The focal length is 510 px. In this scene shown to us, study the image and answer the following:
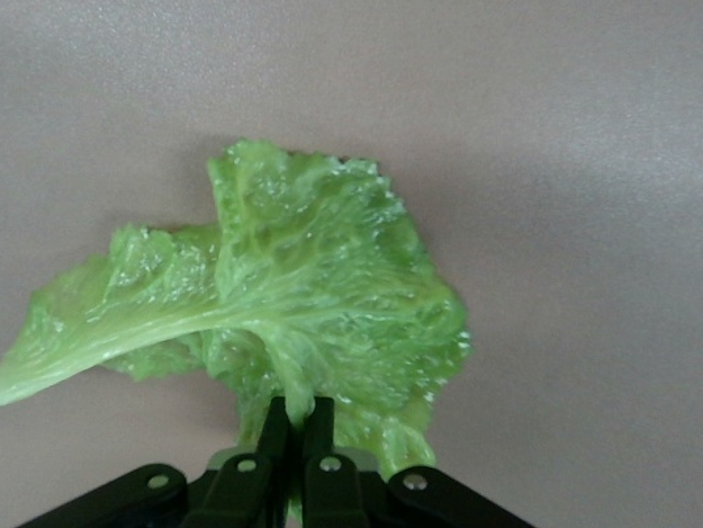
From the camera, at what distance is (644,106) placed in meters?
0.172

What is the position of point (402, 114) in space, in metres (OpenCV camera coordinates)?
(0.017, -0.050, 0.168)

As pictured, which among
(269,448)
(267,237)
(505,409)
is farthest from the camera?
(505,409)

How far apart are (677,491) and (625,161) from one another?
141 mm

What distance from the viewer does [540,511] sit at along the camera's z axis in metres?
0.215

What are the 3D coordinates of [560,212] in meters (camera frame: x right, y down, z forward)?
(0.073, -0.018, 0.180)

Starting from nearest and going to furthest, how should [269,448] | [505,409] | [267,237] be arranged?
[269,448], [267,237], [505,409]

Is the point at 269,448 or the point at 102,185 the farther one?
the point at 102,185

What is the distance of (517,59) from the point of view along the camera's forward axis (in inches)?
6.51

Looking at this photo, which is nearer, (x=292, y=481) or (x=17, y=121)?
(x=292, y=481)

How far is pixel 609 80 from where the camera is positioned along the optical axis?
0.169 metres

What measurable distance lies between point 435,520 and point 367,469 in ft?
0.096

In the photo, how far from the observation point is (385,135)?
0.556 ft

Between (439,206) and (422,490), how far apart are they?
3.85 inches

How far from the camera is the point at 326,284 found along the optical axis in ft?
0.505

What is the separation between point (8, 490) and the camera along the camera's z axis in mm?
200

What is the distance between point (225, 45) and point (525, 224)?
118 mm

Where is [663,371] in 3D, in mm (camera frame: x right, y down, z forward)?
(120, 41, 200)

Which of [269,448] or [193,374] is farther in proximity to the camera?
[193,374]

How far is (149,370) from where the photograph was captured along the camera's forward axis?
6.82 inches

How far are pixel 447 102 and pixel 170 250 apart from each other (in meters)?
0.102

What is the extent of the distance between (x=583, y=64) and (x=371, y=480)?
0.473 feet

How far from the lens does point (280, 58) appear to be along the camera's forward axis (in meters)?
0.161
